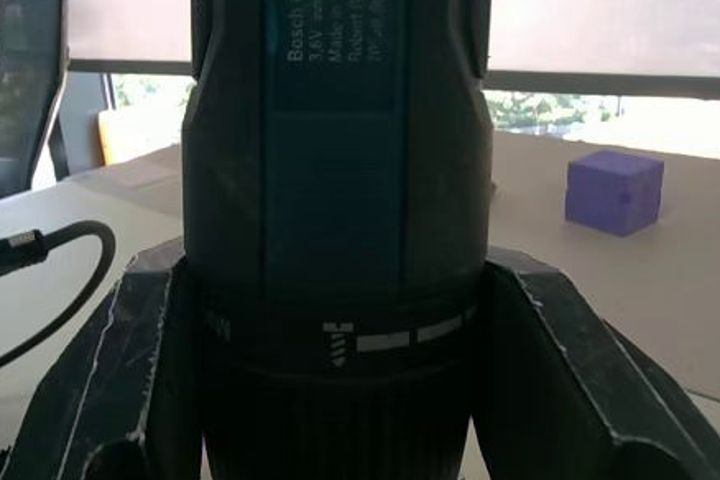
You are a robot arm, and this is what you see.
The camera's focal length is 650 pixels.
### In the real world, how wide is the block seen at (613,196)?
A: 69 millimetres
B: 35 millimetres
C: 18 millimetres
A

